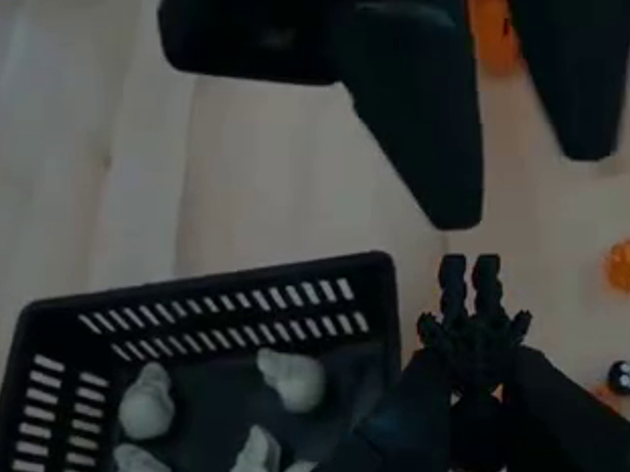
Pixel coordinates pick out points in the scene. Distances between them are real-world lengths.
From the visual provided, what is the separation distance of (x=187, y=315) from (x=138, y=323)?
0.02m

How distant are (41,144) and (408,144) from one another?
12.97 inches

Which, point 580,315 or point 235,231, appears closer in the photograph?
point 580,315

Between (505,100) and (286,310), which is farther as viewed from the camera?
(505,100)

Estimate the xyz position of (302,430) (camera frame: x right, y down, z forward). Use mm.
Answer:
(-4, 80, 273)

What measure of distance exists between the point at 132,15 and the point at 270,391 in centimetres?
28.1

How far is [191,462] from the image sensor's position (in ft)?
0.92

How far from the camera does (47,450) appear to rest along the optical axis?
273 mm

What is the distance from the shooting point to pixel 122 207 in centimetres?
36.8

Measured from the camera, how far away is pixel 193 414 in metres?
0.29

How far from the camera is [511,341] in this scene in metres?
0.10

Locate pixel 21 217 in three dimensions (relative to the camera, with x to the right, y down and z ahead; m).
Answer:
(-0.159, -0.009, 0.387)

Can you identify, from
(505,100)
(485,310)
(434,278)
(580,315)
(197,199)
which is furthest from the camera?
(197,199)

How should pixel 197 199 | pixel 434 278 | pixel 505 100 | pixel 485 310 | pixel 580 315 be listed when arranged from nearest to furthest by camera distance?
pixel 485 310 < pixel 580 315 < pixel 434 278 < pixel 505 100 < pixel 197 199

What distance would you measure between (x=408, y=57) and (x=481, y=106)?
0.19 meters

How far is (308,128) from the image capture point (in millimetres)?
356

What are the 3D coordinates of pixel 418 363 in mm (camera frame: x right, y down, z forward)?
(16, 19, 98)

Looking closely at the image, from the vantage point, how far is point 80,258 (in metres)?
0.36

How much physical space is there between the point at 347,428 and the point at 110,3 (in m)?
0.34

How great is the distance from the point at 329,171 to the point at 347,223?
34mm

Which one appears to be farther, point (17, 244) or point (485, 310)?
point (17, 244)

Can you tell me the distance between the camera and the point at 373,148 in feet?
1.10

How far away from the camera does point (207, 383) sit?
297 millimetres
